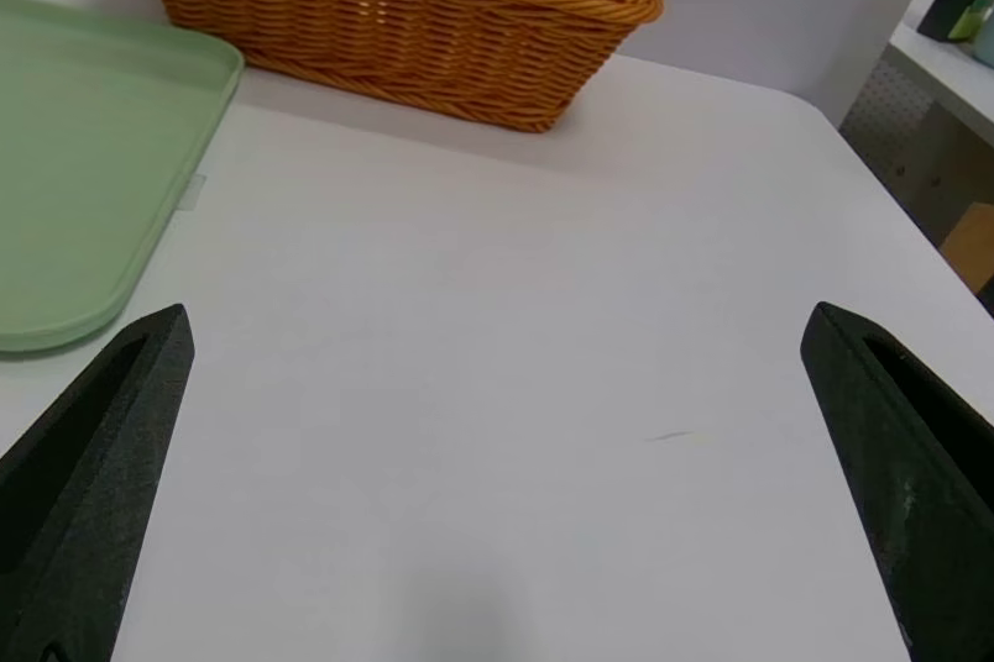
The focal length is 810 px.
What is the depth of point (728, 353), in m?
0.335
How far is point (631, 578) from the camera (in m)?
0.238
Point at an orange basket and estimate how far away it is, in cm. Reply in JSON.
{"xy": [454, 15], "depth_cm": 40.2}
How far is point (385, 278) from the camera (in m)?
0.328
